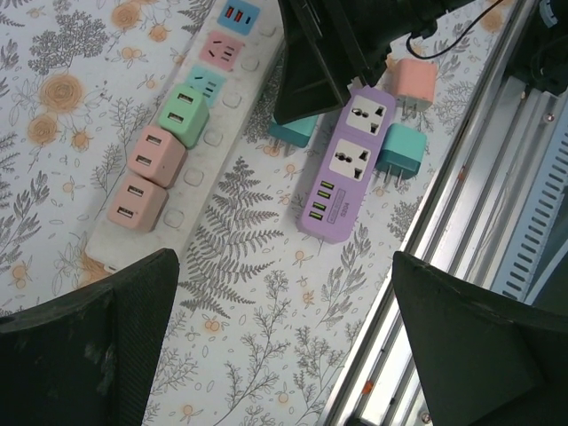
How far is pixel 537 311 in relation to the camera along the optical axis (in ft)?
0.268

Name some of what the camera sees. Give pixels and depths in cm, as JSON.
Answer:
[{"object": "purple socket block", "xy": [342, 173], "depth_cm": 33.2}]

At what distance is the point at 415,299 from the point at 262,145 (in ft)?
0.882

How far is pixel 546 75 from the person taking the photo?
38.7cm

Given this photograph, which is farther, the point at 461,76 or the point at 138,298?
the point at 461,76

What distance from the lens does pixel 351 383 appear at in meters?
0.337

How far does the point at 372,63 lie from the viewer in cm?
25.6

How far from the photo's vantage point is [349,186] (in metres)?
0.331

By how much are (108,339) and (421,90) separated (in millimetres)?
362

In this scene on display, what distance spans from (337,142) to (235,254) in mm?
148

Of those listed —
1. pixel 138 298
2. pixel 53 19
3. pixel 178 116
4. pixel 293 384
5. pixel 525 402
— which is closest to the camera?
pixel 525 402

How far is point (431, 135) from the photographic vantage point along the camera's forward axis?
1.240ft

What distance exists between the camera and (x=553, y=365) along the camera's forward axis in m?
0.058

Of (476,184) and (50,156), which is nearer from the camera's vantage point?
(50,156)

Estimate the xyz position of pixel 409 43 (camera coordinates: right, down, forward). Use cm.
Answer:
(14.5, -19.1, 38.6)

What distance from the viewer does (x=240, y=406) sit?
32.5cm

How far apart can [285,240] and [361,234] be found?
7.9 cm

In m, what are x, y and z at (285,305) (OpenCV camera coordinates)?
(0.005, 0.090, 0.341)
